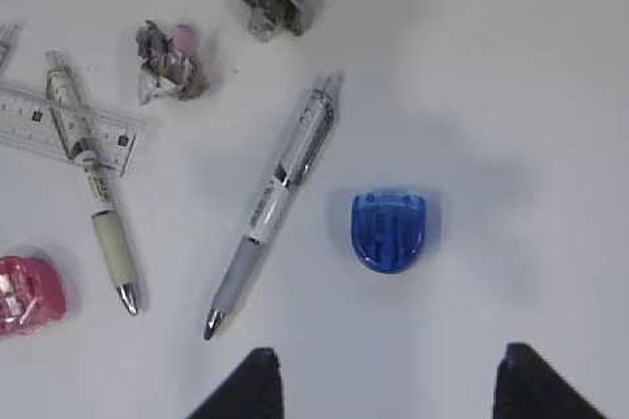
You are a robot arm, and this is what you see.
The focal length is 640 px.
Teleop here, how wide is the blue sharpener at [389, 218] so I can set the jaws? Answer: Looks like 3.6 centimeters.
What's the camera's distance to the pink sharpener at [20, 287]? Answer: I'd say 32.6 centimeters.
